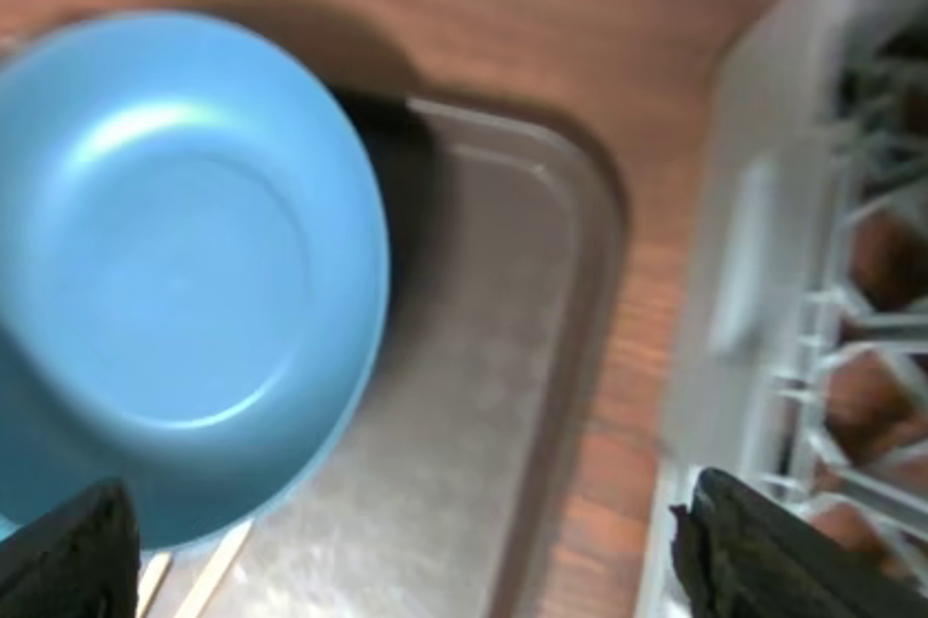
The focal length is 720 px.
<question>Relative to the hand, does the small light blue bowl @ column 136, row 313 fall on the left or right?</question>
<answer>left</answer>
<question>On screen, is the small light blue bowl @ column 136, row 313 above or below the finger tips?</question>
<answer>above</answer>
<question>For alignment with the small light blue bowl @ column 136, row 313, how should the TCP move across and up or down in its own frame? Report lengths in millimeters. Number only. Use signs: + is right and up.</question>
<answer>(-114, -72)</answer>
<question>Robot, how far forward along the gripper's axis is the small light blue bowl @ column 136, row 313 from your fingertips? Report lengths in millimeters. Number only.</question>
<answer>200</answer>
